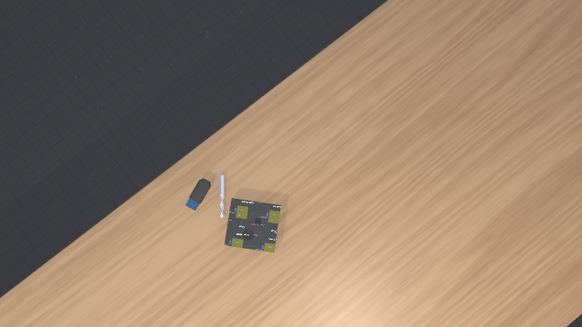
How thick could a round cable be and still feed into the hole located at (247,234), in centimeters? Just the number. 2.0
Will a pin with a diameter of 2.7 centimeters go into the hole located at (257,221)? Nope.
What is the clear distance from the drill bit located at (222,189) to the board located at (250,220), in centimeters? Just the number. 0.9
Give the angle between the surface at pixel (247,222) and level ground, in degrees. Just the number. 0
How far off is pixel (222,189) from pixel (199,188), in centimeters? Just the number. 4.0
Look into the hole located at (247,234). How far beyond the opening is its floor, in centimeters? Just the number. 0.9
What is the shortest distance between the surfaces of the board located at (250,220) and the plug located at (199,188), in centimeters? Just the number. 4.4
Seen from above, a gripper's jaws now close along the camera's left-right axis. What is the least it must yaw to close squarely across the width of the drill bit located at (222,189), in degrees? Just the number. 3
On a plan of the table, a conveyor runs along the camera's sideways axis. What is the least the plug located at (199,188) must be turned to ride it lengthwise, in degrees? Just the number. 61
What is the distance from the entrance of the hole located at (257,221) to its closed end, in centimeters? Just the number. 0.8
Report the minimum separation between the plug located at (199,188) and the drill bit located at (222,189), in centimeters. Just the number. 1.7
